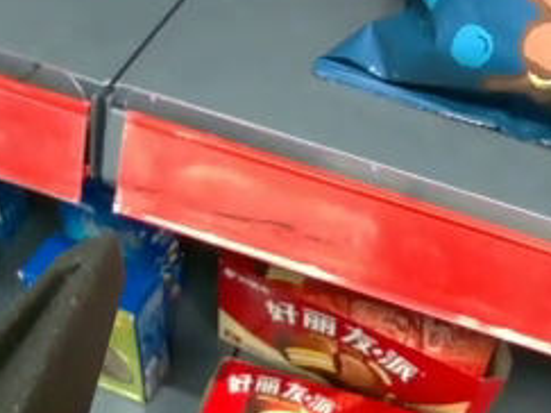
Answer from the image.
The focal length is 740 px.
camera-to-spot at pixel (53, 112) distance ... 29.3 cm.
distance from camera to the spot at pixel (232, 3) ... 33.5 cm.
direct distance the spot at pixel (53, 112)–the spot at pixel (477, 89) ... 15.8 cm.
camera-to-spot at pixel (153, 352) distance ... 61.8 cm.
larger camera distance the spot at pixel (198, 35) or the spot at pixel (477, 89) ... The spot at pixel (198, 35).
